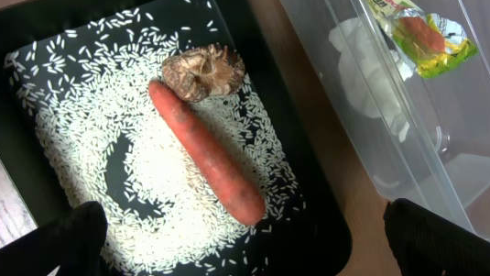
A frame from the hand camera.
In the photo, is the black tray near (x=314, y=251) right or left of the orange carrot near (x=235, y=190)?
Right.
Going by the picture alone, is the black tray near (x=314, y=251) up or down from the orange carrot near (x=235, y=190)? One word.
Down.
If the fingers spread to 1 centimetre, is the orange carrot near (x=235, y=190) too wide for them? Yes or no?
Yes.
